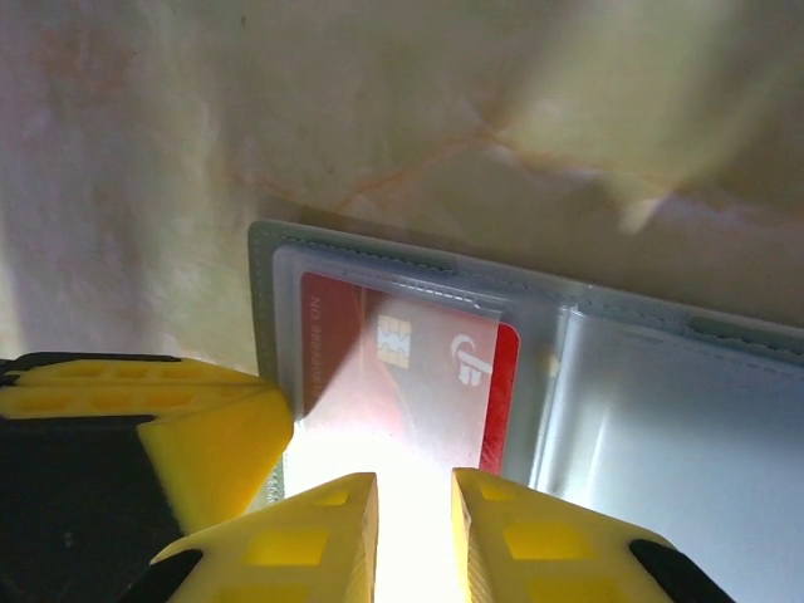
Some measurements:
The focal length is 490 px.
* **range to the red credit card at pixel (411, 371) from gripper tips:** 25 mm
